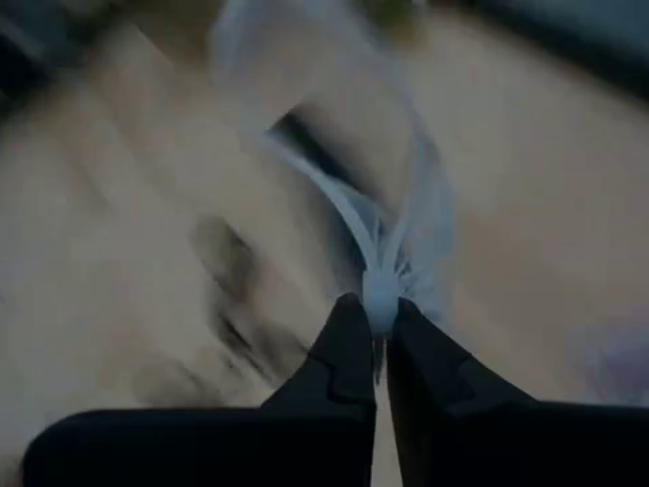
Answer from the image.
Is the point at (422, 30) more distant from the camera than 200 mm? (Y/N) Y
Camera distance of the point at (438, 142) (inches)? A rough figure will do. The point at (438, 142) sits about 13 in away.
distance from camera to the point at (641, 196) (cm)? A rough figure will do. 26 cm from the camera.
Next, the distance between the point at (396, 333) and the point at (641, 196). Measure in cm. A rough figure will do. Just about 25 cm.
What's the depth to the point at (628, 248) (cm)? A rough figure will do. I'd estimate 25 cm.
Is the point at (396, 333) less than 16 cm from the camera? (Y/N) Y
